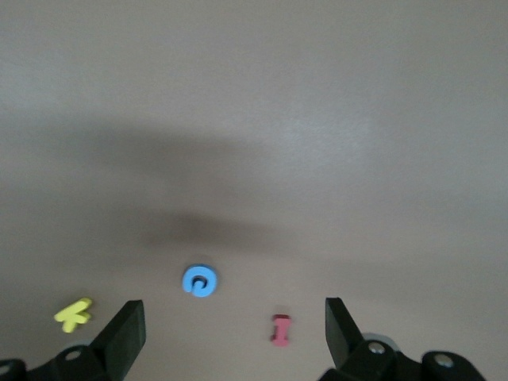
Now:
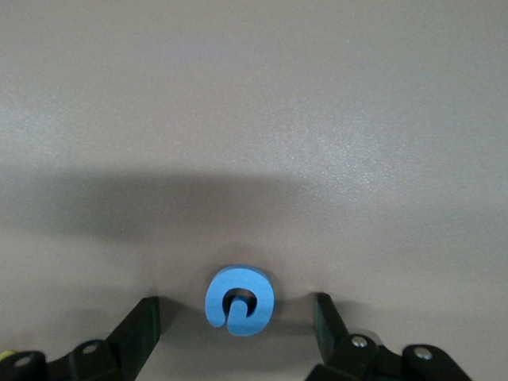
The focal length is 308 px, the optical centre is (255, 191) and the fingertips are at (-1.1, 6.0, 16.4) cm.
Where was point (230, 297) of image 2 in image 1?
[195, 278]
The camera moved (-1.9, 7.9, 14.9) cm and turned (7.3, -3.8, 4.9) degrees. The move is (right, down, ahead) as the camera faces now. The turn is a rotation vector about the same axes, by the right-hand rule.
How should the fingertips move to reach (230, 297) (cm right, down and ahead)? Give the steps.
Same point in image 1: (195, 278)
Lens distortion: small
Without the rotation = (195, 278) rotated by (-7.3, 3.8, -4.9) degrees = (223, 325)
Shift in y = 325 - 297 = 28 px
Pixels from centre = 325 - 191 = 134 px
Depth = (focal length * move down - pixels from centre * move ahead) / shift = (308 * 7.9 - 134 * 14.9) / 28 = (2433.2 - 1996.6) / 28 = 436.6 / 28 = 15.6 cm
Right of the camera = (x - centre x) * depth / focal length = (230 - 255) * 15.6 / 308 = -1.3 cm
Down from the camera = (y - centre y) * depth / focal length = (297 - 191) * 15.6 / 308 = 5.4 cm
From the fingertips = (right, down, depth) - fingertips = (-1.3, 5.4, 15.6) - (-1.1, 6.0, 16.4) = (-0.2, -0.6, -0.8) cm
Would closing now pinch that exact spot? yes
